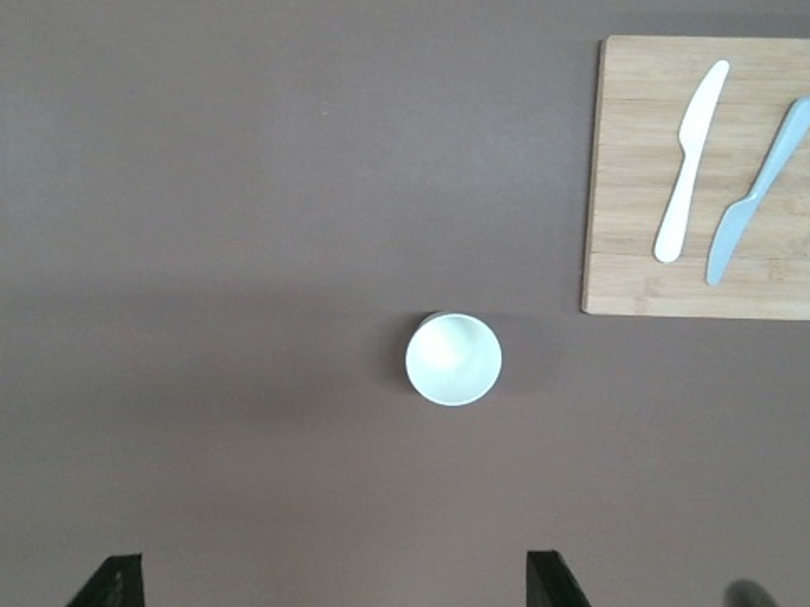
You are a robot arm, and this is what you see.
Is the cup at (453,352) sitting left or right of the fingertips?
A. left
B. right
B
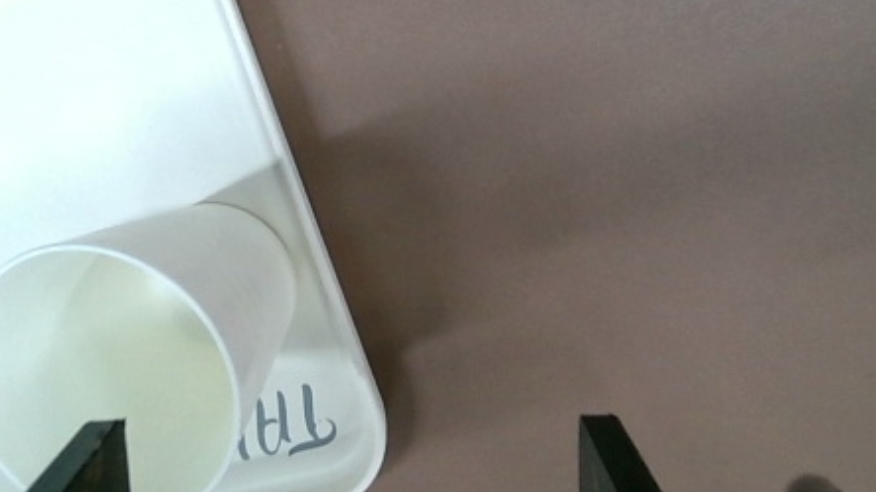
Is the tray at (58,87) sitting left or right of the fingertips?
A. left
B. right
A
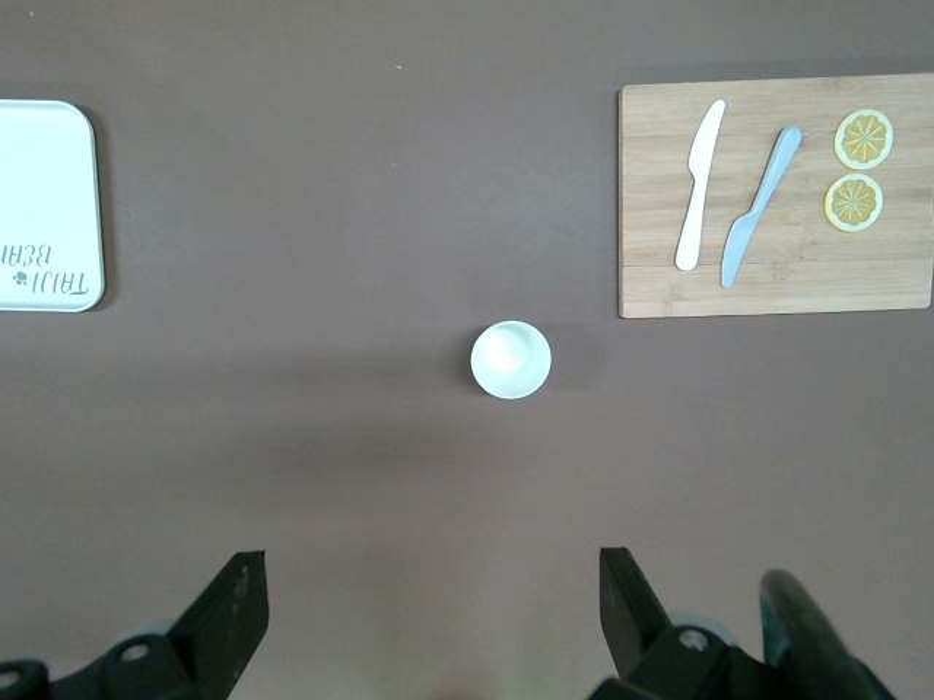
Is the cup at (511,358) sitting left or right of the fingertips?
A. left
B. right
B
